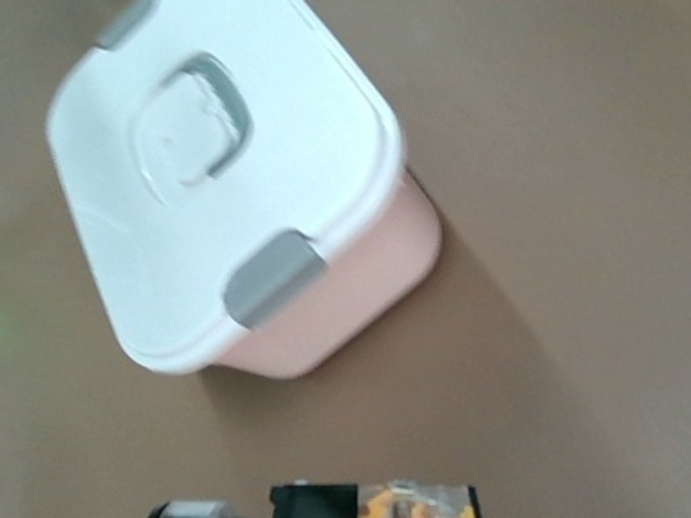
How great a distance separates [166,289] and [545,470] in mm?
283

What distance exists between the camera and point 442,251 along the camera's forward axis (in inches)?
21.80

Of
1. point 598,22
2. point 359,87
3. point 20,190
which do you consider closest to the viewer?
point 359,87

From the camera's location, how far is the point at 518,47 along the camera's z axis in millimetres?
595

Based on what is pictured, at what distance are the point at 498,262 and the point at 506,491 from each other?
169 millimetres

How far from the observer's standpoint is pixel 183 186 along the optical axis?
0.509 m

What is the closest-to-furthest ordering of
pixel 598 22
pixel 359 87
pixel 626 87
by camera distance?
1. pixel 359 87
2. pixel 626 87
3. pixel 598 22

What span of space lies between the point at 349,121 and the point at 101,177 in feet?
0.728

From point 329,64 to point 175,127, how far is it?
0.438 ft

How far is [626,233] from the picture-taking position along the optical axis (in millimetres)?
486

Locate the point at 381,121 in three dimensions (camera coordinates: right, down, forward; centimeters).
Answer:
(2.3, -8.6, 44.4)

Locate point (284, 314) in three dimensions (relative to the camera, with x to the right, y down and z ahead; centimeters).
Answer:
(-4.1, 3.8, 47.1)

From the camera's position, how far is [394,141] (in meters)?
0.441

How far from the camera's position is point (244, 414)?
1.928 ft

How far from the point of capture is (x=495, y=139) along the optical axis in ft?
1.870

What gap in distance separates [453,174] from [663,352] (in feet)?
0.725

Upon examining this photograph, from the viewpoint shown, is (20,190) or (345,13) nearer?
(345,13)

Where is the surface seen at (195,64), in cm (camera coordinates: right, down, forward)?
(-11.5, -15.0, 55.3)

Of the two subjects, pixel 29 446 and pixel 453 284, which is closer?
pixel 453 284

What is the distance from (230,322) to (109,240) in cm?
13.9

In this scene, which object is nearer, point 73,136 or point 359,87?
point 359,87

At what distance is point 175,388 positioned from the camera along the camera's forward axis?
63.5cm

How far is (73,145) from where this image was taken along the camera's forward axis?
59.5 cm
